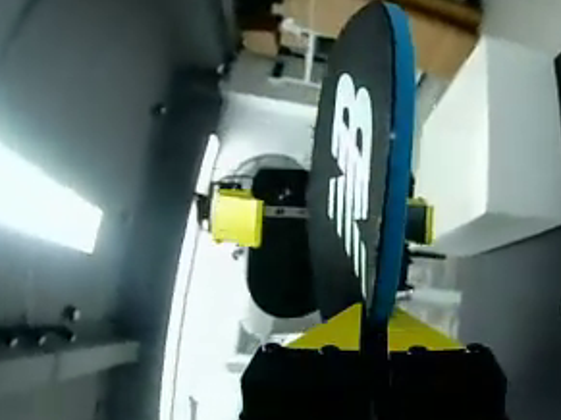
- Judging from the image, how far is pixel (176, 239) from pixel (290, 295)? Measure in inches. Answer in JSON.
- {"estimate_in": 197.1}
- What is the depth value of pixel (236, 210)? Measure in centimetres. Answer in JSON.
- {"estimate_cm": 27.2}
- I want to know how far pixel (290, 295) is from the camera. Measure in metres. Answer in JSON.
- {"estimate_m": 0.305}
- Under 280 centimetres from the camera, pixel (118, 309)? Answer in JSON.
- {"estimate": false}
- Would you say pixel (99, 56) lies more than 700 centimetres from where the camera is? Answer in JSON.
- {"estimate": false}
